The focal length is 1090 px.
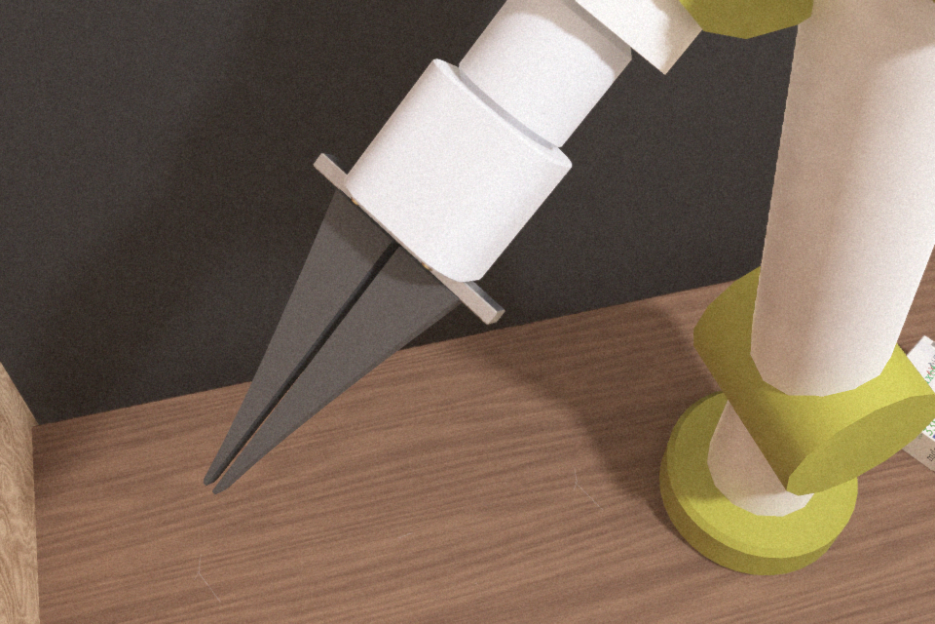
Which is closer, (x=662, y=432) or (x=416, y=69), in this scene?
(x=416, y=69)

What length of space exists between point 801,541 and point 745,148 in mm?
281

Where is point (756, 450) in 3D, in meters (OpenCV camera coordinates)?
(0.159, 0.077, 0.604)

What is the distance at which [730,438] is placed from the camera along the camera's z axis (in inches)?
24.56

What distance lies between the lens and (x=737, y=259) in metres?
0.887

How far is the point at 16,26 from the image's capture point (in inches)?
21.29

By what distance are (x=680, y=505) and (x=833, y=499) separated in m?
0.092

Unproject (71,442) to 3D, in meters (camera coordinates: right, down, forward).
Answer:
(-0.257, 0.084, 0.711)

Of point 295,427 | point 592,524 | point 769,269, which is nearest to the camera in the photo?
point 295,427

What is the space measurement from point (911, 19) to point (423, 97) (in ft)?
0.500

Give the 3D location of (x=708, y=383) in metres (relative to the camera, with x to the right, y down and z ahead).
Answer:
(0.164, 0.049, 0.746)

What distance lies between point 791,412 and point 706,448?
0.140 metres

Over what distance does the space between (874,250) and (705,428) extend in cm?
27.7

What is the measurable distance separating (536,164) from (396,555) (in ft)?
1.235

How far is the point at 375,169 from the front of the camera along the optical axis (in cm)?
37.0

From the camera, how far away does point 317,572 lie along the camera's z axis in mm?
663

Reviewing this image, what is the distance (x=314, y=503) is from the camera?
689 millimetres

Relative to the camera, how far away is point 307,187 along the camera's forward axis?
688 millimetres

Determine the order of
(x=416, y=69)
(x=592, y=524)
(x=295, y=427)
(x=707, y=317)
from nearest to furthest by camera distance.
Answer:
1. (x=295, y=427)
2. (x=707, y=317)
3. (x=416, y=69)
4. (x=592, y=524)

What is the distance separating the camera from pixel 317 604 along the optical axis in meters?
0.652

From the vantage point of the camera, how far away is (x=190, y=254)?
710 mm
